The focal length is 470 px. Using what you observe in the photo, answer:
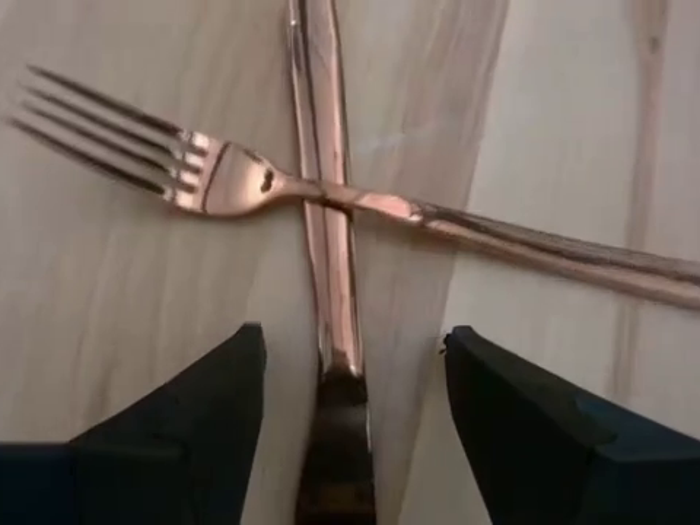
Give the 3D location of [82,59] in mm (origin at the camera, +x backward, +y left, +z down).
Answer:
(-120, 72, -55)

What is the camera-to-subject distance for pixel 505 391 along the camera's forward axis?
81 mm

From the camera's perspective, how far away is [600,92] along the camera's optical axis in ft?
0.438

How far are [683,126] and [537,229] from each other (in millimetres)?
53

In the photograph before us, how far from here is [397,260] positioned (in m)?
0.113

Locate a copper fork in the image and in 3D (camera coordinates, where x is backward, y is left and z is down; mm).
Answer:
(279, 181), at (-110, 17, -19)

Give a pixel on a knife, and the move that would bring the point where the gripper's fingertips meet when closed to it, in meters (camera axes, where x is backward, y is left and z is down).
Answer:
(328,219), offset (-0.002, 0.006, -0.029)

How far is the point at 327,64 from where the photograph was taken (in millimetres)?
122

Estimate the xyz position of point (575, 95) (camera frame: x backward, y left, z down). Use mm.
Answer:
(-132, -60, -45)

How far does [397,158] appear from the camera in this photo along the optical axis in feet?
0.397

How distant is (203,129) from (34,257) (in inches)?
2.01

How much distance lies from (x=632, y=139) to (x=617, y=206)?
0.020 m

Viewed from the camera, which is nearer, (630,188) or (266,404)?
(266,404)

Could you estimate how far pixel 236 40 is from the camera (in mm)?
127

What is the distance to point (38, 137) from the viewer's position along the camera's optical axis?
0.366ft

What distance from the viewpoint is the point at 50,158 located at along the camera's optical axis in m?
0.111

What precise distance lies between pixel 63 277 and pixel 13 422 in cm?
3.2

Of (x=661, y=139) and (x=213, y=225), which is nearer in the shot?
(x=213, y=225)

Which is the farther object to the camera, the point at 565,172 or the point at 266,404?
the point at 565,172
